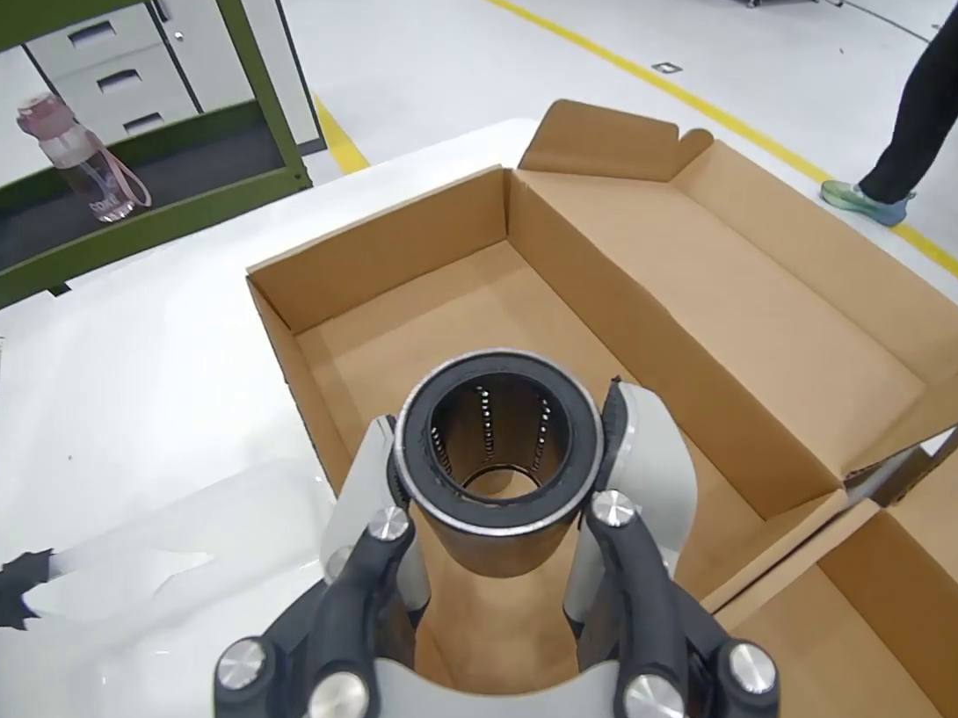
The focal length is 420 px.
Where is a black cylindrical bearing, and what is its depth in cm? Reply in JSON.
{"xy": [504, 534], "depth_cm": 9.6}
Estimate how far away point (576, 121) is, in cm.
32.1
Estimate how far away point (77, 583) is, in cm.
23.3
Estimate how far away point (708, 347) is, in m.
0.233
